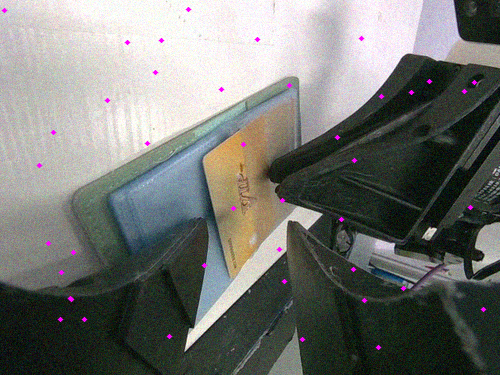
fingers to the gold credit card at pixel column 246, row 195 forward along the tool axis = 31 mm
